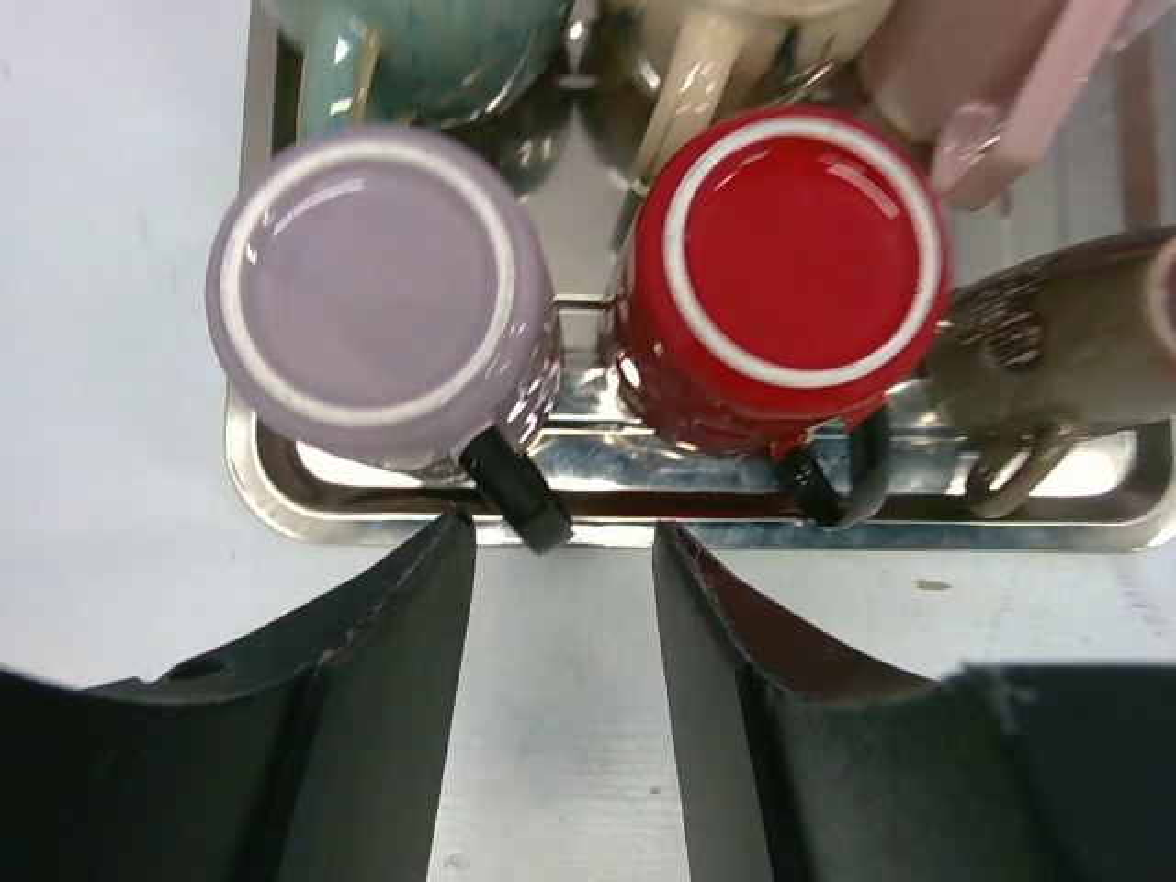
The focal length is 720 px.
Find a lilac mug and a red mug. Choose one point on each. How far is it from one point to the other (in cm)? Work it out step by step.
Lilac mug: pixel (383, 280), depth ≈ 16.5 cm
Red mug: pixel (794, 248), depth ≈ 17.8 cm
Gap across the image ≈ 9.9 cm
Depth gap = 17.8 - 16.5 = 1.3 cm
Total distance = sqrt(gap across the image^2 + depth gap^2) = sqrt(9.9^2 + 1.3^2) = 10.0 cm
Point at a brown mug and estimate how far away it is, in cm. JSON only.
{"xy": [1086, 348], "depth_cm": 19.7}
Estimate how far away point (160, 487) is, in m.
0.250
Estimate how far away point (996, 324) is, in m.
0.225
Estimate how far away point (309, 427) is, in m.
0.166
